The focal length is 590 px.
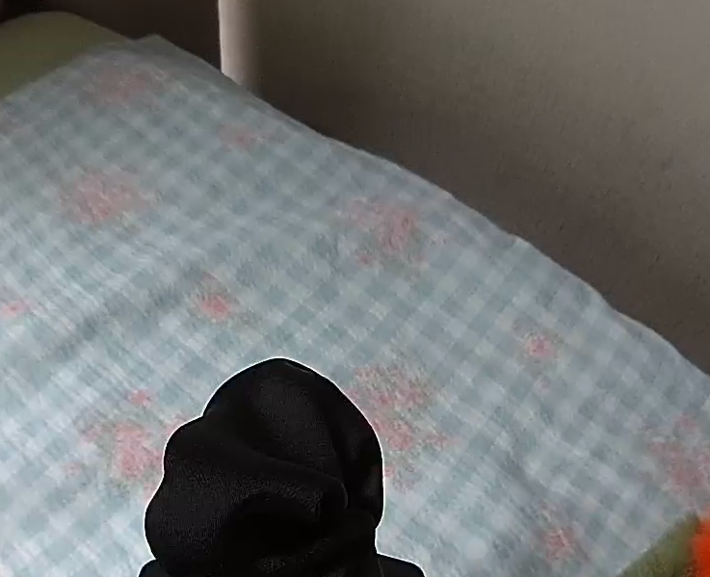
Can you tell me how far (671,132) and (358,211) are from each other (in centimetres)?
25.7

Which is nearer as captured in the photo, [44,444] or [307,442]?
[307,442]

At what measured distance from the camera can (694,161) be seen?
0.391 m

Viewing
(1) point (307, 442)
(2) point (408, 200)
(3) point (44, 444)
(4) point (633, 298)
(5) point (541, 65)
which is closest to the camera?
(1) point (307, 442)

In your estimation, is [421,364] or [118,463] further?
[421,364]

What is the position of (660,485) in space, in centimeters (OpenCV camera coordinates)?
(16.1, 9.5, 26.6)

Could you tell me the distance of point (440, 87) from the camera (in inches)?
19.64

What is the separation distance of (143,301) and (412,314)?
134 mm

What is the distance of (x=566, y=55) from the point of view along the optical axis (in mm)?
407

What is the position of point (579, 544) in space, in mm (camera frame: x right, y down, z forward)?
(108, 115, 245)

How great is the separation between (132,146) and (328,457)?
29.5cm

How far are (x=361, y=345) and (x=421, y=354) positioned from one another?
2.9 centimetres

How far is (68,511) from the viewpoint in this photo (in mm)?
220

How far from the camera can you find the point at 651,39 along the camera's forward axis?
0.355 m

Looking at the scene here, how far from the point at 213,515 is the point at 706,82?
1.385ft

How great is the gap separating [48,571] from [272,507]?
191 millimetres

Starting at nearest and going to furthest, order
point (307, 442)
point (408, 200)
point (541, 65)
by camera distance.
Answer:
point (307, 442), point (408, 200), point (541, 65)

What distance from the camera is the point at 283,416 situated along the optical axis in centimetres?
9.9

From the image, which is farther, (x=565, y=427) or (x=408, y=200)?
(x=408, y=200)

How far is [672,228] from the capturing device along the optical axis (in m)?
0.438

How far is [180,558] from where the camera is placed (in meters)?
0.075

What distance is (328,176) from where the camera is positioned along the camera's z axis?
0.338 m

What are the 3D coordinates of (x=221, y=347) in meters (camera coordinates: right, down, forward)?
(-0.063, 0.027, 0.273)
